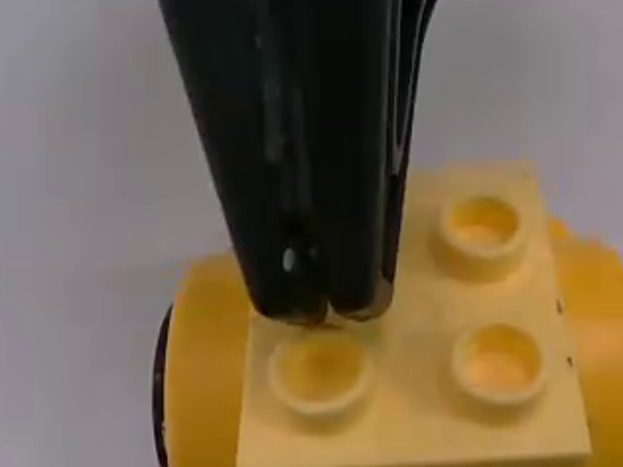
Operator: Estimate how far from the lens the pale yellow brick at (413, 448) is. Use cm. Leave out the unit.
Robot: 6.6
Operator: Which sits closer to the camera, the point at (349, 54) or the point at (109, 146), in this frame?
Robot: point at (349, 54)
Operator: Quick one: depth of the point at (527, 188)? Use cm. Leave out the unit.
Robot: 8.0
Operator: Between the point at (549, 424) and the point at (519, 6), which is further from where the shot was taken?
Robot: point at (519, 6)
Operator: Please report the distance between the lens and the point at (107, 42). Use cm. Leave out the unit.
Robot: 17.2
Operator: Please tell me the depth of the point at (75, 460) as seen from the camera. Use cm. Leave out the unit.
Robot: 11.6
